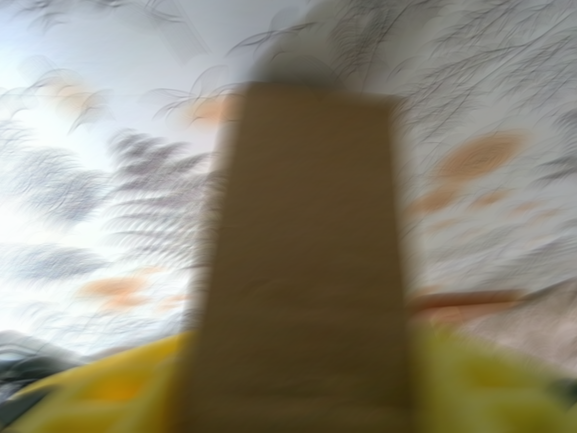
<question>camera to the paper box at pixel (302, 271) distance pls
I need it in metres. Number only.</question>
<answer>0.08</answer>
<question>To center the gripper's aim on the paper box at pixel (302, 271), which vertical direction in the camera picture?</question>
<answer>up</answer>
